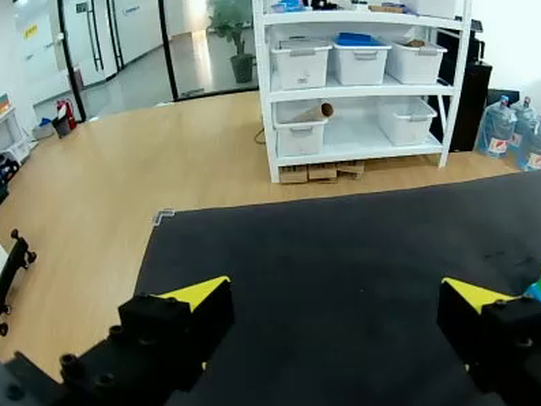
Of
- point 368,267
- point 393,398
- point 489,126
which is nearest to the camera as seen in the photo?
point 393,398

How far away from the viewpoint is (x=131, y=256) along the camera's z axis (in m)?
1.380

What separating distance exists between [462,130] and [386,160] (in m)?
0.619

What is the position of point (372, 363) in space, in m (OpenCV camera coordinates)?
(0.101, 0.180, 0.266)

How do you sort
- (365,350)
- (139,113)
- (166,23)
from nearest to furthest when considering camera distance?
(365,350)
(166,23)
(139,113)

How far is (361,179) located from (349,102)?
1.831 feet

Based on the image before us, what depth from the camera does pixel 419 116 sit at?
1.465 m

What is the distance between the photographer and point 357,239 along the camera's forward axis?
1.331 ft

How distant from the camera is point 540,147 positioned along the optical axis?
130.7 centimetres

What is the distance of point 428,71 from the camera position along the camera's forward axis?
128.5 cm

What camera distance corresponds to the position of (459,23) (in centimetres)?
104.7

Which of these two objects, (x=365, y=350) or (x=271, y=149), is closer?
(x=365, y=350)

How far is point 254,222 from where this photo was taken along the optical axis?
0.457 metres

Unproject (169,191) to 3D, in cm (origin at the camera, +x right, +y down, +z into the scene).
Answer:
(-65.7, -6.3, 177.7)

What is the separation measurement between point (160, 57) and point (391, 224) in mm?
3349

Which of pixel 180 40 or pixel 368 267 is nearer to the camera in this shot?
pixel 368 267

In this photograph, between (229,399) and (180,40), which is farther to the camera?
(180,40)

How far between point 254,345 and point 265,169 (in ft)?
5.186

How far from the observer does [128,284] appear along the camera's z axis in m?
1.244

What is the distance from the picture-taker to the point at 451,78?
53.23 inches

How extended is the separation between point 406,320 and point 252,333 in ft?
0.602

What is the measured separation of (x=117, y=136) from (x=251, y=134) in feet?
4.656

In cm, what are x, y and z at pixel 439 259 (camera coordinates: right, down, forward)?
(23.3, 8.6, 34.9)
